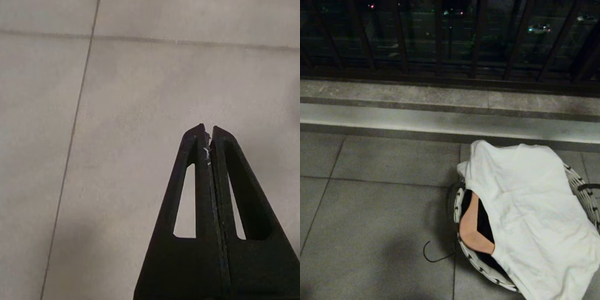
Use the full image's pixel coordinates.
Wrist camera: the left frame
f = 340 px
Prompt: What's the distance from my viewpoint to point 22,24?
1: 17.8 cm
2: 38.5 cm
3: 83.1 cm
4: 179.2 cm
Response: 3

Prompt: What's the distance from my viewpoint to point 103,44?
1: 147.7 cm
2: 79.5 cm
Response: 2

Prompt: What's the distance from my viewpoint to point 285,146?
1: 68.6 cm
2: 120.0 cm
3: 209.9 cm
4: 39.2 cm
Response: 1

